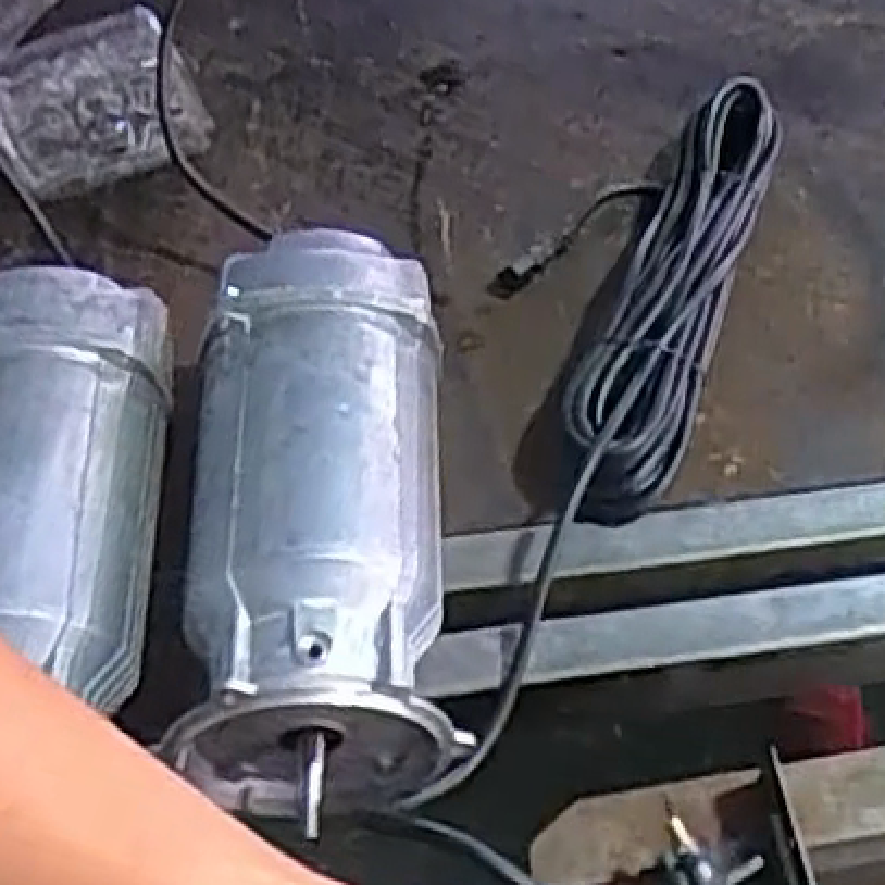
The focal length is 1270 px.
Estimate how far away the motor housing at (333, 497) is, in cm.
66.1
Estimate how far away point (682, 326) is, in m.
0.801
